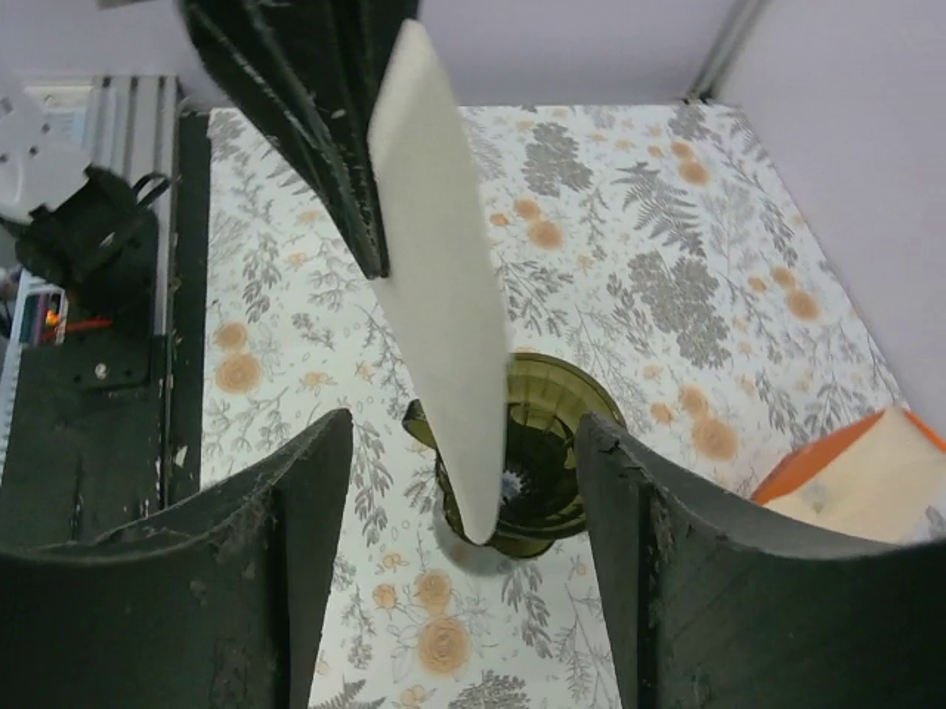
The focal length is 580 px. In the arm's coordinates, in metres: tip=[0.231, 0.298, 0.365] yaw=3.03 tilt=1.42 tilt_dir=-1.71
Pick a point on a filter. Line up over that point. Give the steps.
Filter: at (438, 281)
Going straight down, the gripper lands at: (395, 606)
Gap right in the image ≈ -0.007 m, ignoring height (the point only appears right of the landing spot because of the viewpoint)
Gap up in the image ≈ 0.044 m
Image right, in the arm's axes = (cos(yaw), sin(yaw)) = (cos(3.03), sin(3.03)) = (-0.994, 0.111)
Image up, in the arm's axes = (-sin(yaw), cos(yaw)) = (-0.111, -0.994)
Move = gap right * image right + gap up * image up = -0.007 * (-0.994, 0.111) + 0.044 * (-0.111, -0.994) = (0.002, -0.045) m
New position = tip + move = (0.231, 0.298) + (0.002, -0.045) = (0.233, 0.253) m
Length of the move = sqrt(0.002^2 + (-0.045)^2) = 0.045 m
Lined up already (within 0.02 m)? 0.045 >= 0.02, so no
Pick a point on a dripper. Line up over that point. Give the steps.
Dripper: at (550, 429)
Going straight down, the gripper lands at: (395, 606)
Gap right in the image ≈ 0.082 m
Gap up in the image ≈ 0.083 m
Image right, in the arm's axes = (cos(yaw), sin(yaw)) = (cos(3.03), sin(3.03)) = (-0.994, 0.111)
Image up, in the arm's axes = (-sin(yaw), cos(yaw)) = (-0.111, -0.994)
Move = gap right * image right + gap up * image up = 0.082 * (-0.994, 0.111) + 0.083 * (-0.111, -0.994) = (-0.091, -0.073) m
New position = tip + move = (0.231, 0.298) + (-0.091, -0.073) = (0.140, 0.225) m
Length of the move = sqrt((-0.091)^2 + (-0.073)^2) = 0.117 m
Lined up already (within 0.02 m)? 0.117 >= 0.02, so no
